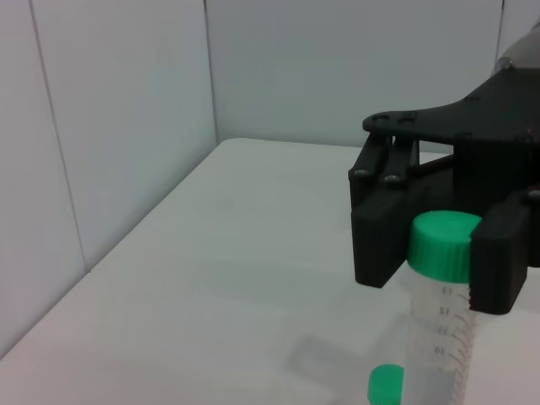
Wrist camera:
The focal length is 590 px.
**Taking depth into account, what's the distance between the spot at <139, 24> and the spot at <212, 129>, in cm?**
26.9 cm

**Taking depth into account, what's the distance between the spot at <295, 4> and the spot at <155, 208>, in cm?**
34.0 cm

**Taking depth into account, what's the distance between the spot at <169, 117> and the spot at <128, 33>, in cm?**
13.8 cm

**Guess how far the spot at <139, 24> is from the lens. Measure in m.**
0.642 m

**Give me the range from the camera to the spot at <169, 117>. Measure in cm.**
73.9 cm

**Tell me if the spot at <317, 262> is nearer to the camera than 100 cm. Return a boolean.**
True

